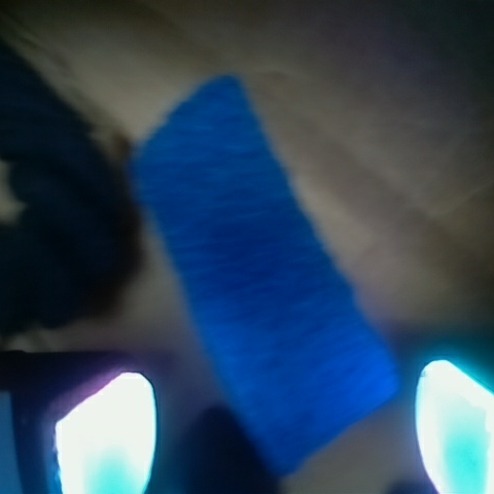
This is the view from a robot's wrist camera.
1. i need the depth for the blue sponge near 303,367
[millimeters] Number only.
88
2. the blue sponge near 303,367, width
[millimeters] Number only.
38
3. What's the end-to-end length of the blue sponge near 303,367? [millimeters] Number only.
94
